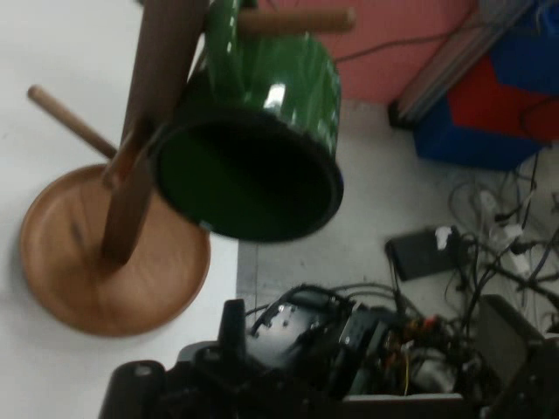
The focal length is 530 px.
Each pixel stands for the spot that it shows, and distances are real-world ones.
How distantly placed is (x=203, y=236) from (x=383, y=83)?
109.0cm

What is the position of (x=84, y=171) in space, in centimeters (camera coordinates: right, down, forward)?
(-16.3, -3.1, 44.4)

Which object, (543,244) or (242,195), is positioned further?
(543,244)

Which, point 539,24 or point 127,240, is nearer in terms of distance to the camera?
point 127,240

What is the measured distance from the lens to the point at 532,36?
1.120m

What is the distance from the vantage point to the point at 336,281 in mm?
1176

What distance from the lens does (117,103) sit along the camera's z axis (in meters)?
0.501

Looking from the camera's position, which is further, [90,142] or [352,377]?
[352,377]

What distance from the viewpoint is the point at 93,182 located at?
1.476 ft

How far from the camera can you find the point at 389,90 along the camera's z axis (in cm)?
145.6

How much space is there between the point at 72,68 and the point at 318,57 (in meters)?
0.331

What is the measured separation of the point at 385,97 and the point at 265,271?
665 millimetres

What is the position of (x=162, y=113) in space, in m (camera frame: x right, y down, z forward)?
(-0.059, -0.048, 0.269)

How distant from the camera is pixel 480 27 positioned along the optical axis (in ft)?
3.873

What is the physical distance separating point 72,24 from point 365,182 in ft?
3.091

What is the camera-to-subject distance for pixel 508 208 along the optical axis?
1.493 metres

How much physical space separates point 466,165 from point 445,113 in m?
0.216

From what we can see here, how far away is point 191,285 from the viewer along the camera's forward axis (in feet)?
1.432

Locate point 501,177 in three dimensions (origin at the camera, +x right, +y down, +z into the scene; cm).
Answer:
(64.3, -9.1, 154.4)

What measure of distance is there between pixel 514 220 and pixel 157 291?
4.140ft

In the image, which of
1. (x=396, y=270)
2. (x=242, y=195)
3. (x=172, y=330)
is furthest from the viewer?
(x=396, y=270)

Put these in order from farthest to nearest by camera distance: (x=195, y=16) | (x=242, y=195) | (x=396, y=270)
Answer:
(x=396, y=270)
(x=242, y=195)
(x=195, y=16)

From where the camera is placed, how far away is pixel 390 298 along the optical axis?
1220 millimetres
